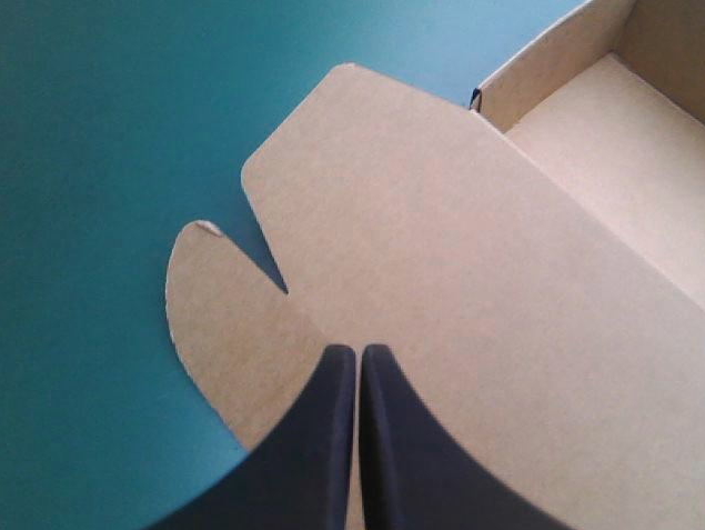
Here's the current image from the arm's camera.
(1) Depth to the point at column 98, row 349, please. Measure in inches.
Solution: 16.5 in
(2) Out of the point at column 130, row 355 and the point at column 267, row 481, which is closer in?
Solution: the point at column 267, row 481
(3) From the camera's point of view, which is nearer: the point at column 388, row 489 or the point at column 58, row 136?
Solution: the point at column 388, row 489
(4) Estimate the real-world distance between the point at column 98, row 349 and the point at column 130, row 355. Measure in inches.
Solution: 1.0 in
